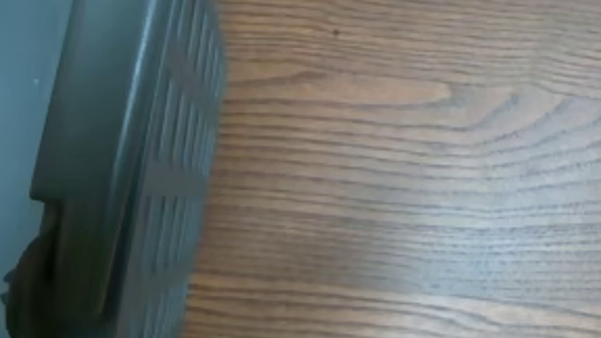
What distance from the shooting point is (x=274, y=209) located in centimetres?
39.0

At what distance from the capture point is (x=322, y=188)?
38.9cm

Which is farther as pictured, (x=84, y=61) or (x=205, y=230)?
(x=205, y=230)

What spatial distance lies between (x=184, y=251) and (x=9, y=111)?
14.3 cm

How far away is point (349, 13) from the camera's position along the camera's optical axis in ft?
1.301

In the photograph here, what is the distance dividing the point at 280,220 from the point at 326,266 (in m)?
0.037

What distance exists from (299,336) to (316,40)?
170 millimetres

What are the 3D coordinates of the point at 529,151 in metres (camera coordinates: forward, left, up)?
(0.385, -0.133, 0.010)

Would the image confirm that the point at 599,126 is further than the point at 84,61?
Yes

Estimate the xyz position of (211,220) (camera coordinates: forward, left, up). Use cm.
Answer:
(39.1, 5.0, -2.9)

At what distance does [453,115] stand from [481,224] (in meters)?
0.065

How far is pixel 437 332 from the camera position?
0.379 metres

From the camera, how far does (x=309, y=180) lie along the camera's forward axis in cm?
39.0

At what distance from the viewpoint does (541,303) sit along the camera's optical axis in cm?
37.8

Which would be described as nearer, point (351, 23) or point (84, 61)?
point (84, 61)

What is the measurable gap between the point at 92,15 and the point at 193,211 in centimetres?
21.8

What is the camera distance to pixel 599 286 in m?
0.377

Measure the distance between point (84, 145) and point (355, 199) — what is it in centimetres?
26.9

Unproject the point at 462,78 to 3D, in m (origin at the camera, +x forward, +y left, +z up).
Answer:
(0.390, -0.094, 0.052)

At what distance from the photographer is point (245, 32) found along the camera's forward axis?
0.399 metres

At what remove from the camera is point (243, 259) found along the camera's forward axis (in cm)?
38.8
